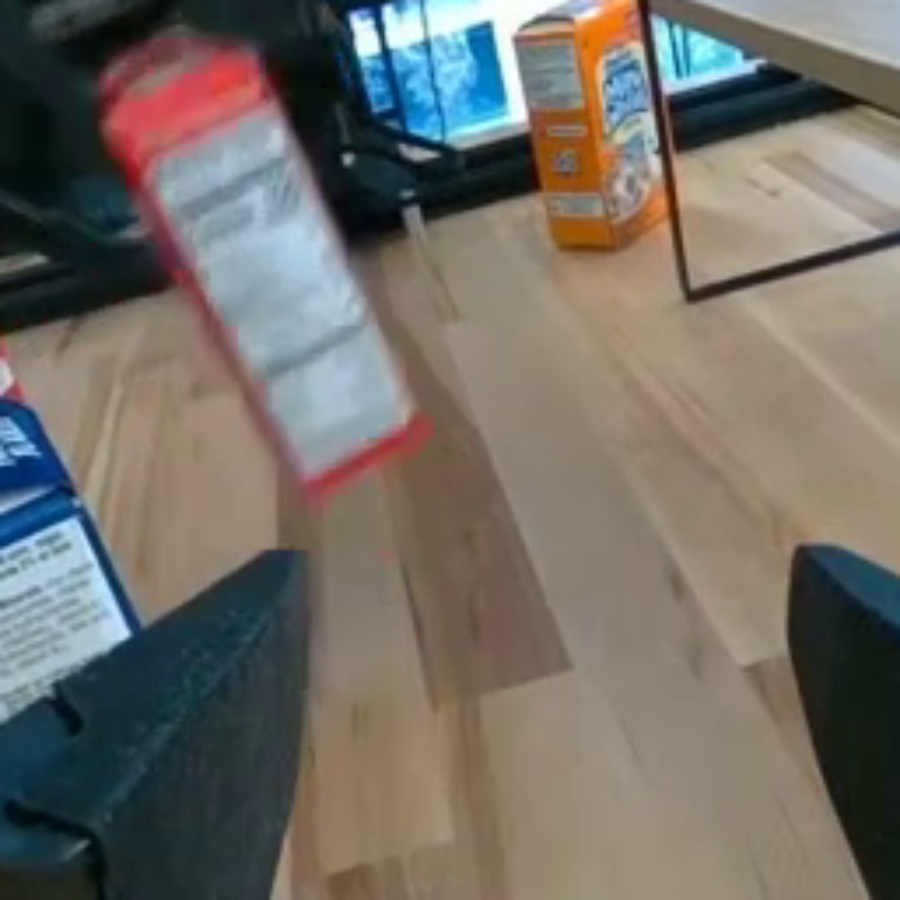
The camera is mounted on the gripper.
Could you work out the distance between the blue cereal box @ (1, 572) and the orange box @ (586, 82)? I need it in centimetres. Somewhere around 43.1 centimetres.
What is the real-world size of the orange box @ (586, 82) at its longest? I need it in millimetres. Approximately 129 millimetres.
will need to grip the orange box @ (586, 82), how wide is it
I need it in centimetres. 6.8 centimetres or so.
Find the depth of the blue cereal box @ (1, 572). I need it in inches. The camera is 9.2 inches from the blue cereal box @ (1, 572).
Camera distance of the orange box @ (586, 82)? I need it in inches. It's roughly 22.9 inches from the lens.
